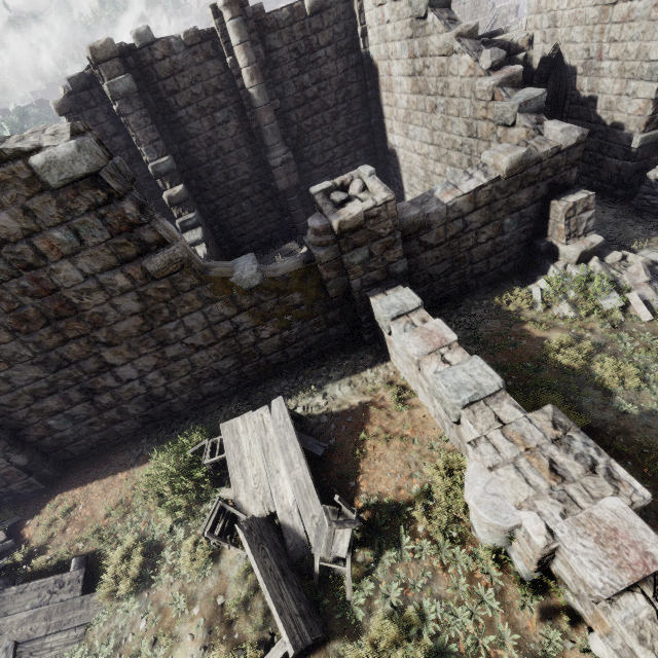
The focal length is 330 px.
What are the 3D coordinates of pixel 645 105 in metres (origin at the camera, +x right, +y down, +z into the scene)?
(8.71, -6.16, 9.06)

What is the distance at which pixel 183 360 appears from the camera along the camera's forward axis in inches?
293

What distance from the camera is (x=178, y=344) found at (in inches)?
282

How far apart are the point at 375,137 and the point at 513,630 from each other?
16032 millimetres

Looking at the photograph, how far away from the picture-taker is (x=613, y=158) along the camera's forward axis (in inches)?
412

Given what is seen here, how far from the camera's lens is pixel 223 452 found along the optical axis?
705 centimetres

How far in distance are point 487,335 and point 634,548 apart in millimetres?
4890

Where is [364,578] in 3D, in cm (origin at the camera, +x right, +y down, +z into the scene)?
(50, 351, 463)

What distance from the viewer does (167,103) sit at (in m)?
12.0

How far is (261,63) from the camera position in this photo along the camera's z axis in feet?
39.1

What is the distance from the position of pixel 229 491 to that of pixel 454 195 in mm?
7592

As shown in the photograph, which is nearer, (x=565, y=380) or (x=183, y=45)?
(x=565, y=380)

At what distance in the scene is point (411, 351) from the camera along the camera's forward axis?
5660mm

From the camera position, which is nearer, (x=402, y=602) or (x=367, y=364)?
(x=402, y=602)

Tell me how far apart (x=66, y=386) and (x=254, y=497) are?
4.73 m

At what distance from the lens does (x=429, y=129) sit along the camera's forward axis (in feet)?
35.9

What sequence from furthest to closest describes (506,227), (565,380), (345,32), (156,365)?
(345,32), (506,227), (156,365), (565,380)

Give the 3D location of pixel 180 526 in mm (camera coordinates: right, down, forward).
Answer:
(-2723, 3628, 6031)

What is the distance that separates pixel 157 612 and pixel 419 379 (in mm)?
5631

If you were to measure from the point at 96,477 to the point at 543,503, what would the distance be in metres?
8.87

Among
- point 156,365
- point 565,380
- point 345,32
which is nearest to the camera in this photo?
point 565,380

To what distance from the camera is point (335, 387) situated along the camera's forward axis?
25.2ft

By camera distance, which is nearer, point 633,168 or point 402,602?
point 402,602
